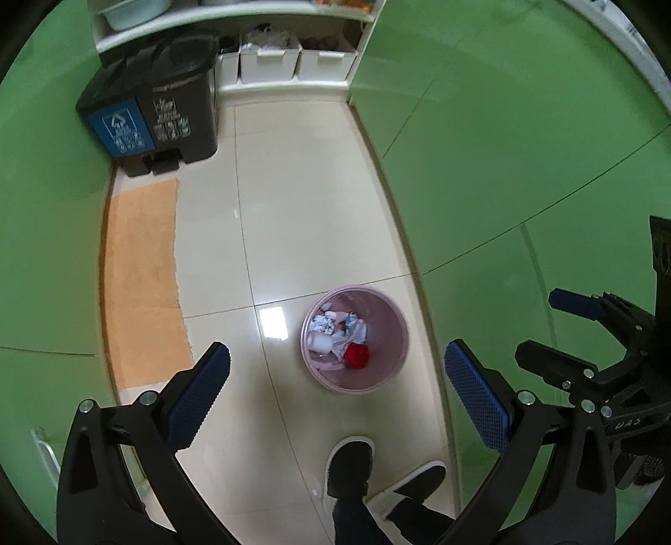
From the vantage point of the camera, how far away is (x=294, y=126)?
2.710 feet

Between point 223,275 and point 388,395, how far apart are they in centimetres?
56.0

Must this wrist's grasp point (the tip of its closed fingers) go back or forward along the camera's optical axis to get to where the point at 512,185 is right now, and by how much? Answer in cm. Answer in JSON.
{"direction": "forward", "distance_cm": 22.9}

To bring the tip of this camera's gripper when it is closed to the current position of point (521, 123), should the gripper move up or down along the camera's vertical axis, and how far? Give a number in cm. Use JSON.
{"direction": "up", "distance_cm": 28.6}

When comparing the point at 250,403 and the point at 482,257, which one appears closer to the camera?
the point at 482,257

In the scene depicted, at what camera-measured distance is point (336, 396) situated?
2.038 feet

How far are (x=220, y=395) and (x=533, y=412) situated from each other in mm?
671

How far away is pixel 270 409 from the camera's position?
0.576m

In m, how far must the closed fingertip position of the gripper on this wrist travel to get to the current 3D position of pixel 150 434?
0.099

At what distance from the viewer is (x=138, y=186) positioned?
0.637 m

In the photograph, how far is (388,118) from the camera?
67.7 cm

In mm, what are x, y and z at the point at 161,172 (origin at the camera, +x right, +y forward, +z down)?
(-575, 668, -330)

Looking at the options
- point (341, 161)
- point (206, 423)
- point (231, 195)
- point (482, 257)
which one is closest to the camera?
point (482, 257)

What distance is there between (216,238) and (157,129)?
37.5 cm

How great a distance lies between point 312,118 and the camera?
2.803 ft

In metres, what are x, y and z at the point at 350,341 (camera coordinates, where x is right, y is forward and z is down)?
(0.037, 0.591, 0.164)

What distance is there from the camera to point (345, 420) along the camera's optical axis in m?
0.608

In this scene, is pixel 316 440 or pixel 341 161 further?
pixel 341 161

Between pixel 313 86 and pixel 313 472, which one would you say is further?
pixel 313 86

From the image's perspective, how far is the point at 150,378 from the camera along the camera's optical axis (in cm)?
51.5

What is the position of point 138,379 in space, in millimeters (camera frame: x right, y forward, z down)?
(-534, 502, 293)

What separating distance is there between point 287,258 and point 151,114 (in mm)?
567

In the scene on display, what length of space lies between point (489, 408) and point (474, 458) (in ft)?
2.498

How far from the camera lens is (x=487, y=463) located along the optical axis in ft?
1.513

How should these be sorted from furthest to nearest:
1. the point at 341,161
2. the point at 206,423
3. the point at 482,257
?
1. the point at 341,161
2. the point at 206,423
3. the point at 482,257

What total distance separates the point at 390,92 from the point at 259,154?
0.462m

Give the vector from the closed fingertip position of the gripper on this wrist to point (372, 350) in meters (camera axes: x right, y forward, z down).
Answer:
(0.091, 0.459, 0.152)
